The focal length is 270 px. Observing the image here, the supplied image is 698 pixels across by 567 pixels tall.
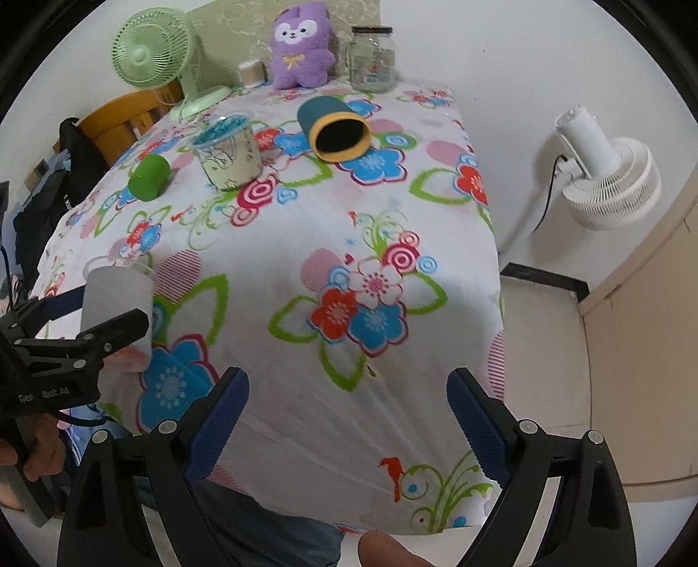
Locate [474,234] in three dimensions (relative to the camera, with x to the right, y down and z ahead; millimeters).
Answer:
(115, -57, 219)

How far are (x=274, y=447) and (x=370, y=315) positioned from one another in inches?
4.35

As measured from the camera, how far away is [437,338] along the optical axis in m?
0.18

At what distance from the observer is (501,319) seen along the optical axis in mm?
181

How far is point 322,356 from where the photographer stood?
175 mm

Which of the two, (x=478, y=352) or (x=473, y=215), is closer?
(x=478, y=352)

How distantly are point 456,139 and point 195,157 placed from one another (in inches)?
15.03

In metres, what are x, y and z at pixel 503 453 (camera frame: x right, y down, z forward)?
(0.046, 0.046, 0.060)

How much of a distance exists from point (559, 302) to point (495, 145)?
0.86m

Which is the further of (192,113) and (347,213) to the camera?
(192,113)

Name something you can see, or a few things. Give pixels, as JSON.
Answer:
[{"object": "white fan", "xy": [611, 174]}]

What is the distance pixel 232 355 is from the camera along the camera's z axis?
6.96 inches

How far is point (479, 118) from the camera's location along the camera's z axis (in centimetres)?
49.6

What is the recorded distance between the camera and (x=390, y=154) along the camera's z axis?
28.1 centimetres

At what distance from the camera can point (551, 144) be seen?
47.3 cm

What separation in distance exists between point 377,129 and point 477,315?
28.2 cm

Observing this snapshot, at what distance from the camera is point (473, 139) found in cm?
55.3

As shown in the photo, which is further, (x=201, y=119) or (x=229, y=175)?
(x=201, y=119)
